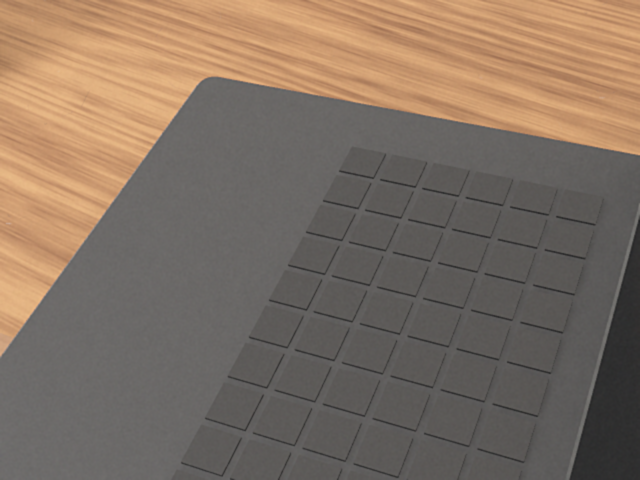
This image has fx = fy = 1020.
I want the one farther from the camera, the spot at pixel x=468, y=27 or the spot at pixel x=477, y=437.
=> the spot at pixel x=468, y=27
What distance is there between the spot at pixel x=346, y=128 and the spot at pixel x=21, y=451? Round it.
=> 8 in
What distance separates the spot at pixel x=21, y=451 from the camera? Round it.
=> 14 in
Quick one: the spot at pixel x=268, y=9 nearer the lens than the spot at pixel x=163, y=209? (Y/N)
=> N
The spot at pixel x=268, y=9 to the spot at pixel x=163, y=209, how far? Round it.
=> 7 in
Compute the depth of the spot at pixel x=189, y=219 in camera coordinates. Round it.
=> 17 in
